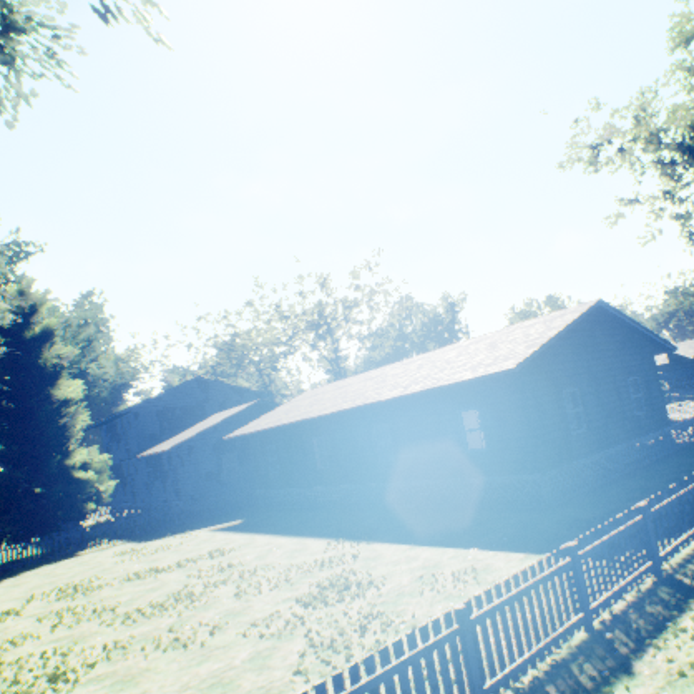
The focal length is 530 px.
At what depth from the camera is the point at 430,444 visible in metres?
20.1

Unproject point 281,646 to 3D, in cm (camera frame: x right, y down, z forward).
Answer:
(-112, 540, 947)

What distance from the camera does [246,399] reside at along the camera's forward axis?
47.7 meters

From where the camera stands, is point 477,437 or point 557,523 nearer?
point 557,523

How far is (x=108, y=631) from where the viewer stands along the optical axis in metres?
12.8

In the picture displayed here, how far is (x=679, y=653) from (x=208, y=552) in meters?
17.3

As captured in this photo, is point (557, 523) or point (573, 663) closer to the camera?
point (573, 663)

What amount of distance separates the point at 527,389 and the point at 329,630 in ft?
32.8

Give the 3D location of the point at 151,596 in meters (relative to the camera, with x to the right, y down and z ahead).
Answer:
(-5.40, 7.12, 15.42)

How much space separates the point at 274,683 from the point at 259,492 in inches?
948

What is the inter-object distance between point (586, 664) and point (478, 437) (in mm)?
26581

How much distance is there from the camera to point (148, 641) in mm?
11438

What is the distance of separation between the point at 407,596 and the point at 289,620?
242cm

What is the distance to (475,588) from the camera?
10192 millimetres

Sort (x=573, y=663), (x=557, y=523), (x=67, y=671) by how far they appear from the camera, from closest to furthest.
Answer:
(x=573, y=663) < (x=67, y=671) < (x=557, y=523)

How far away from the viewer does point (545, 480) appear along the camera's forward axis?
1617 centimetres

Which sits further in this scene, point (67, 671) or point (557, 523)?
point (557, 523)

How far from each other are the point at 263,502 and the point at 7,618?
53.6 feet

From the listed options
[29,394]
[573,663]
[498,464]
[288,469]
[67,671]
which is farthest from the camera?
[29,394]

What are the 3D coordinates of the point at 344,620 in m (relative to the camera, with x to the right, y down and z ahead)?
(0.00, 5.30, 10.09)

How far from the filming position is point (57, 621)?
14879 millimetres

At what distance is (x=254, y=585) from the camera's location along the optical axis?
1401 centimetres

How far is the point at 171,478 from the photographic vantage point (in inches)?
1426
